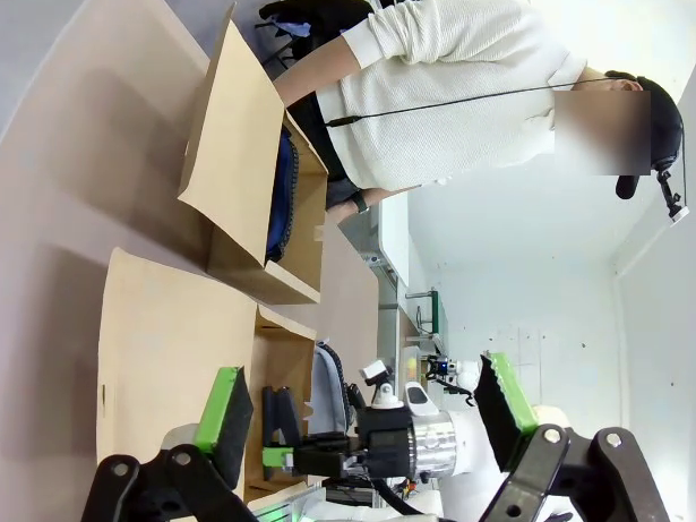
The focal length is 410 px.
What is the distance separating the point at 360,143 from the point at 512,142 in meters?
0.351

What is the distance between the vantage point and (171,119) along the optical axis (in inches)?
21.10

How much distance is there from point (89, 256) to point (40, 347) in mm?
115

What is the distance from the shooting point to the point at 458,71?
2.590 feet

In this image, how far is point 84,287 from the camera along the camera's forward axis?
1.166 ft

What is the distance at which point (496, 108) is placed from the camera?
81.3 centimetres

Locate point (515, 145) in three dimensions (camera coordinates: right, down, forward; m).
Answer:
(0.387, -0.266, 0.870)

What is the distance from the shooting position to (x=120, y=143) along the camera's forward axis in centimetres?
42.7

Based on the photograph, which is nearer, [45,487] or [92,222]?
[45,487]

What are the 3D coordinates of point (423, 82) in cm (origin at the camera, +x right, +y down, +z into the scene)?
(16.4, -38.2, 81.4)

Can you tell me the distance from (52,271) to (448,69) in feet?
2.636

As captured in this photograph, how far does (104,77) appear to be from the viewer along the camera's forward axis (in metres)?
0.394

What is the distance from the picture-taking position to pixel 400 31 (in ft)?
2.479

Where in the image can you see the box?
[164, 350]

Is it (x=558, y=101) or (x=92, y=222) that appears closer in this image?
(x=92, y=222)

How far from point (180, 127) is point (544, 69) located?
28.91 inches

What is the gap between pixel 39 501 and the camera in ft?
0.783

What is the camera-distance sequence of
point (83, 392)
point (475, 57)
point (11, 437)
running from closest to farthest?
point (11, 437) < point (83, 392) < point (475, 57)
